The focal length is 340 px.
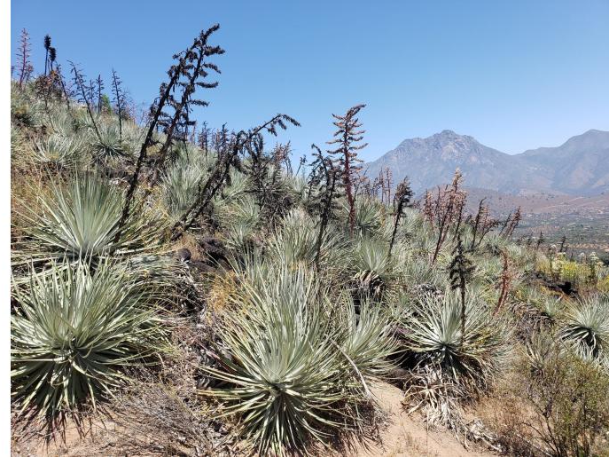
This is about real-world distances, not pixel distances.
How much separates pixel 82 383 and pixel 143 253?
65.4 inches

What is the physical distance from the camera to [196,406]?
2.95 meters

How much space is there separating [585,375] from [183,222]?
219 inches

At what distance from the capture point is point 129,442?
8.11 ft

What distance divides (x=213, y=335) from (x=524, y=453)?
3.55m

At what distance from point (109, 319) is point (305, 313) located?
5.78 feet

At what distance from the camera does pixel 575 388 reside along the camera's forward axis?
137 inches

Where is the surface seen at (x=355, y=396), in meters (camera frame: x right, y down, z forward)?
(0.49, 1.60, 3.24)

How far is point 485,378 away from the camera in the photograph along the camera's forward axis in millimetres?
4563

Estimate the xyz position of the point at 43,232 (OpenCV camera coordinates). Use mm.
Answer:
(-2784, 39, 3728)

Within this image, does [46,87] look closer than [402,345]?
No

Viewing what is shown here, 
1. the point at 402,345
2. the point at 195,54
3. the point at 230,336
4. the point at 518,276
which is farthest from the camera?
the point at 518,276

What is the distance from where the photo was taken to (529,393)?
3.82 meters

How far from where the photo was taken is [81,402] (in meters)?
2.66

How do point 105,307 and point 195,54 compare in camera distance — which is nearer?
point 105,307

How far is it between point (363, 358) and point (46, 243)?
3.55m

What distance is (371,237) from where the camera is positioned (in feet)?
24.6

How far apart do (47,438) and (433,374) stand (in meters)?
3.98

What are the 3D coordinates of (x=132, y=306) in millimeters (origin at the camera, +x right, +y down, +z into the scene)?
(-1537, 699, 3098)

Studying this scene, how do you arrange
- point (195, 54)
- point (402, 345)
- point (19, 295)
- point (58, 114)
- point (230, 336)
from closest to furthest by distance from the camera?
point (19, 295) < point (230, 336) < point (195, 54) < point (402, 345) < point (58, 114)

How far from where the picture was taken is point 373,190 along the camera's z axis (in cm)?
1263

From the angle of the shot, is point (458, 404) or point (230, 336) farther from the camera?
point (458, 404)

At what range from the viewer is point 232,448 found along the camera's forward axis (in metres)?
2.72
